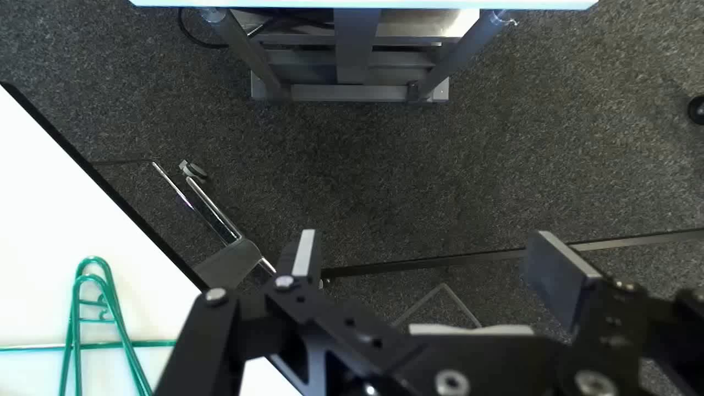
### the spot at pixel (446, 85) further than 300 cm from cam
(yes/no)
No.

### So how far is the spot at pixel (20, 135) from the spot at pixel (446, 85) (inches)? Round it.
Roughly 40 in in a straight line.

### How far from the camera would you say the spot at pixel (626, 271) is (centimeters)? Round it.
Somewhere near 130 cm.

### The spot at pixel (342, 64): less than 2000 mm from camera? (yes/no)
Yes.

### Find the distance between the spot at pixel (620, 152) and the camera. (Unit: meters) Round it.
Somewhere near 1.27 m.

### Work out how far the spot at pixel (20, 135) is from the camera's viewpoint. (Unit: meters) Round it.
The depth is 0.49 m.

